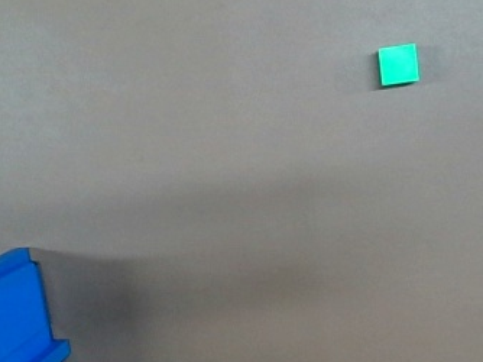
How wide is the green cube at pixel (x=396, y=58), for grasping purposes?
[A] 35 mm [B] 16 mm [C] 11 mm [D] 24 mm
[A] 35 mm
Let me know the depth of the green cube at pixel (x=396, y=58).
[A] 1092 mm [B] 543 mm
[B] 543 mm
